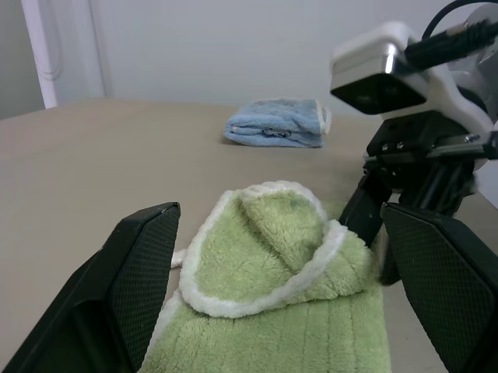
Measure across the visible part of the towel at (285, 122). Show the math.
Actual size ≈ 15.1 cm
Opposite edges: (227, 121), (330, 124)
Apparent size = √((330 - 227)² + (124 - 121)²) = 103 px
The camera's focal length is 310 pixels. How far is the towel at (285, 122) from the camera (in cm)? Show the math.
Depth = focal length · actual size / apparent size = 310 · 15.1 / 103 = 45.4 cm
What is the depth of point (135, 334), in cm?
6.8
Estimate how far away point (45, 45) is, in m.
0.79
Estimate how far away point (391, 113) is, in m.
0.20
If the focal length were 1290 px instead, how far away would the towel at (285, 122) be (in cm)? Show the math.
Depth = focal length · actual size / apparent size = 1290 · 15.1 / 103 = 189.1 cm
